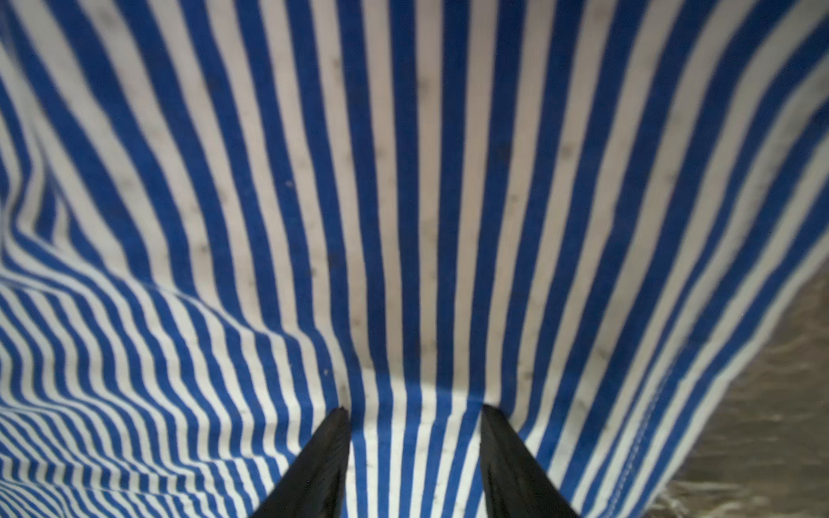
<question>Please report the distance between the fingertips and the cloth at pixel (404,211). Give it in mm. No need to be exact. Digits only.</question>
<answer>66</answer>
